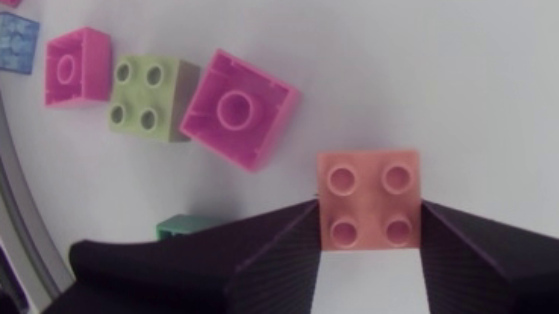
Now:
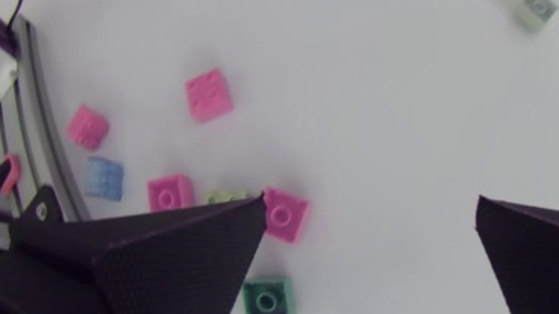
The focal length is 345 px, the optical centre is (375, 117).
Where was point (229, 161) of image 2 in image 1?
[171, 9]
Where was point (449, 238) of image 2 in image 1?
[524, 194]
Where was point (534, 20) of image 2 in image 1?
out of view
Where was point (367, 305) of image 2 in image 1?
[369, 288]
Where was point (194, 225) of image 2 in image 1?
on the gripper
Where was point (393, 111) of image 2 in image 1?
out of view
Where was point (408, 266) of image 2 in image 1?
hidden
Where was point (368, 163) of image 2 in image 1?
[413, 35]
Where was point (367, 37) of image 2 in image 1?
out of view
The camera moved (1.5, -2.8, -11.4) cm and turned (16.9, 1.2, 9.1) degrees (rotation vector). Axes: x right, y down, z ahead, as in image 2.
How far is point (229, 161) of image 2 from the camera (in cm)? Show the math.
In image 1: (171, 9)
Lens distortion: too large to triangulate
Estimated depth ≈ 24.7 cm
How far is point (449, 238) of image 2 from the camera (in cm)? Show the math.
In image 1: (524, 194)
Lens distortion: too large to triangulate
Estimated depth ≈ 23.7 cm
